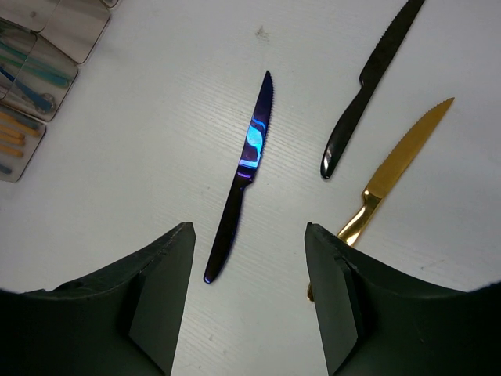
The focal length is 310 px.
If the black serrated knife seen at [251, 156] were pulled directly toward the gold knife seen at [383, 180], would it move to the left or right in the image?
right
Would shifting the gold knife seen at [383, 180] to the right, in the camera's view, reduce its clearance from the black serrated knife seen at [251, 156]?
no
